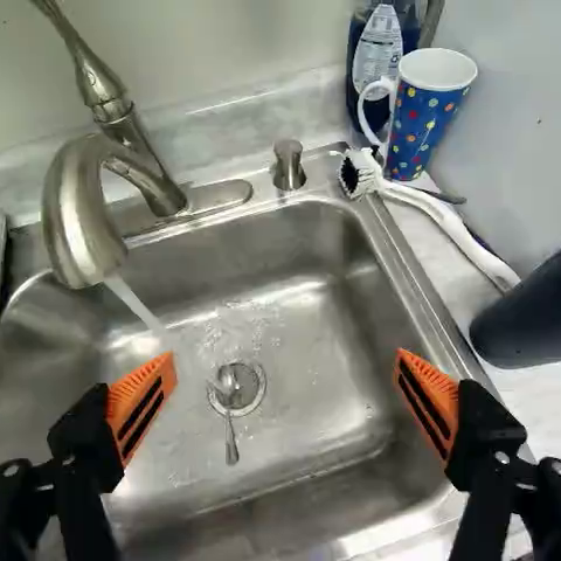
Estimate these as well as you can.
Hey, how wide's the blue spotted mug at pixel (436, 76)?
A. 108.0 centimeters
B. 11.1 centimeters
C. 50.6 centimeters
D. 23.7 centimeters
B.
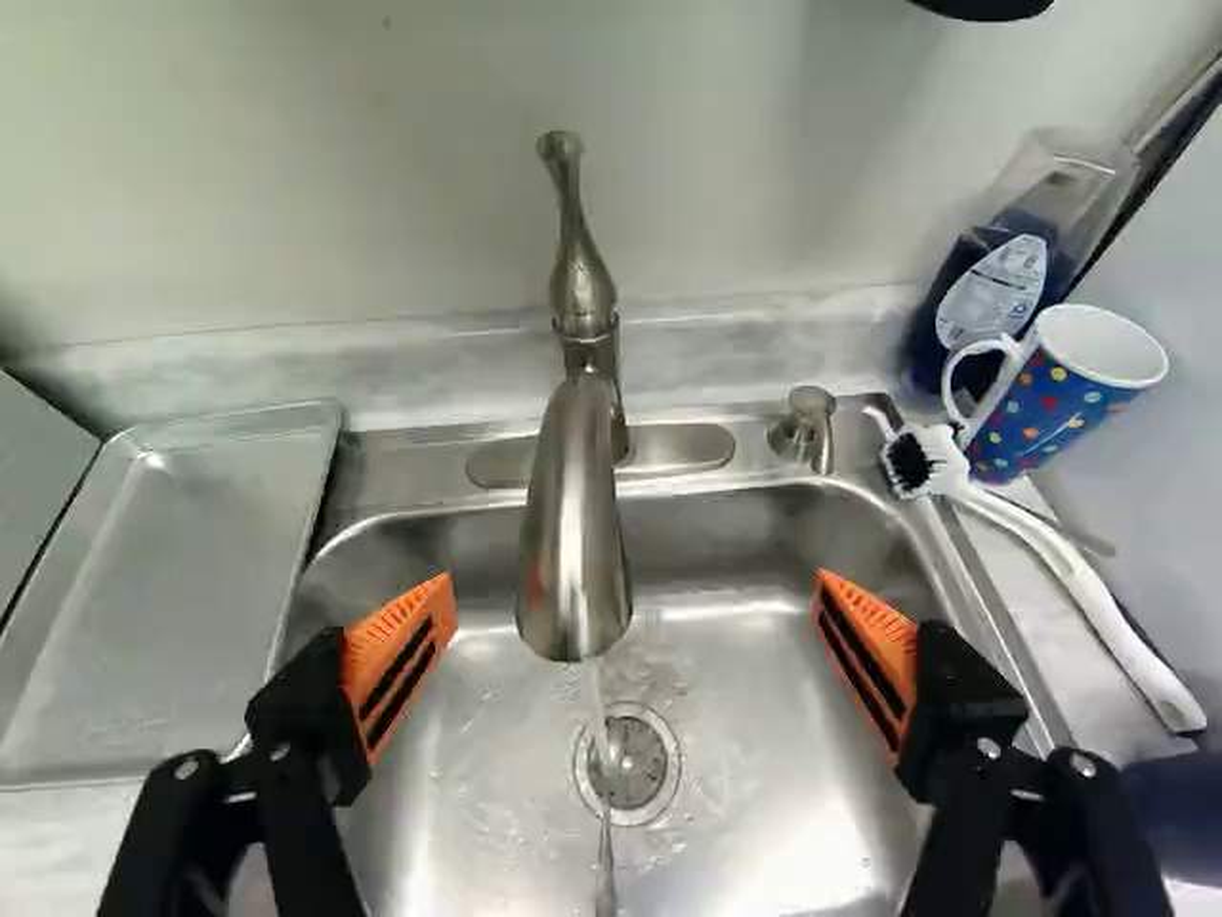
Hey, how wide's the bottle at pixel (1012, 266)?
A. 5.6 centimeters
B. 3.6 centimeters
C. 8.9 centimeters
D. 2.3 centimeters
C.
